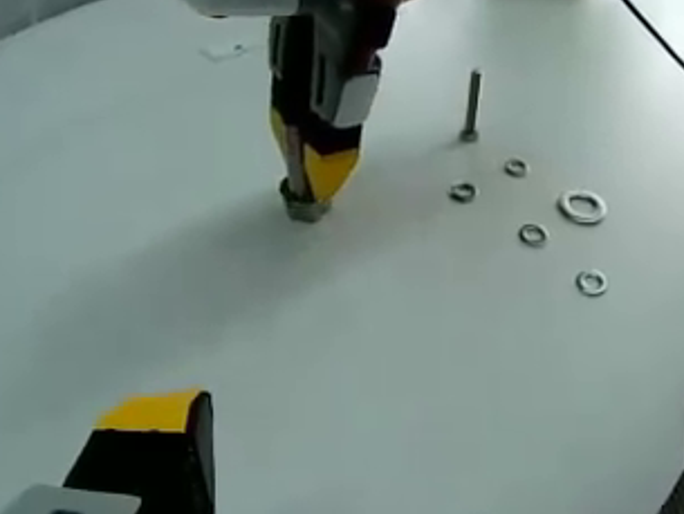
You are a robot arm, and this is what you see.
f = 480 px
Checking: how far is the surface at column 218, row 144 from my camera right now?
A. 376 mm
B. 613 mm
A
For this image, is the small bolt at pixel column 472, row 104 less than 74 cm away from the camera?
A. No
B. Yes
B
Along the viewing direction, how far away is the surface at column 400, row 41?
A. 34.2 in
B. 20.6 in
B
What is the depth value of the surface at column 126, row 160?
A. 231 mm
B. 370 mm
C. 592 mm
B
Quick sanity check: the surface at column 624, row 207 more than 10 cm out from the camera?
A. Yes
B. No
A
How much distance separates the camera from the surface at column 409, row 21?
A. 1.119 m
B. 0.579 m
B
